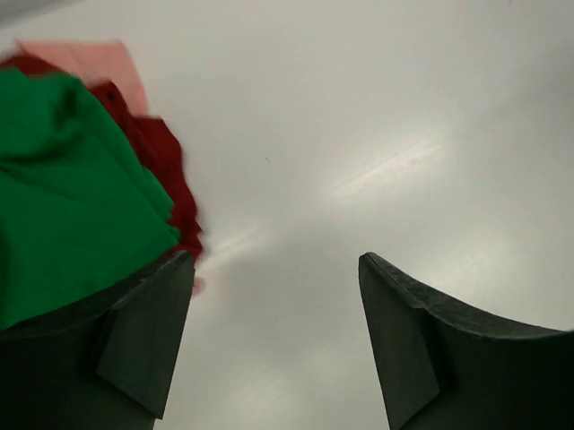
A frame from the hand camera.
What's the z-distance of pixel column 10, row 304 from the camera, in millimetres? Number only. 264
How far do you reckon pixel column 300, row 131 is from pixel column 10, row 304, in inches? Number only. 11.9
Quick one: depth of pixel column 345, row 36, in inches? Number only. 15.9
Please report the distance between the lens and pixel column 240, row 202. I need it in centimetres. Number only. 36.7
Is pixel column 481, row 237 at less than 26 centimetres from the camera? no
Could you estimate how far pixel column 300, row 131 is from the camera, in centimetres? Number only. 38.3
